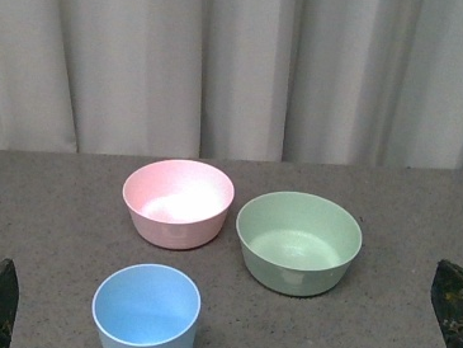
The end effector points straight at the cup at pixel x=145, y=306 after shifting 1.2 inches to the left and 9.4 inches down.
The cup at pixel x=145, y=306 has a depth from the camera of 16.2 inches.
